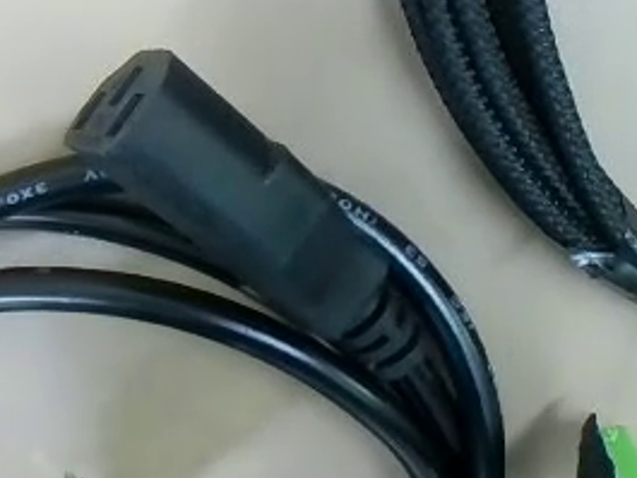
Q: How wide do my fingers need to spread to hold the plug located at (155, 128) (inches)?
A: 0.6 in
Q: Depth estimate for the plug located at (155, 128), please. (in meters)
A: 0.099 m
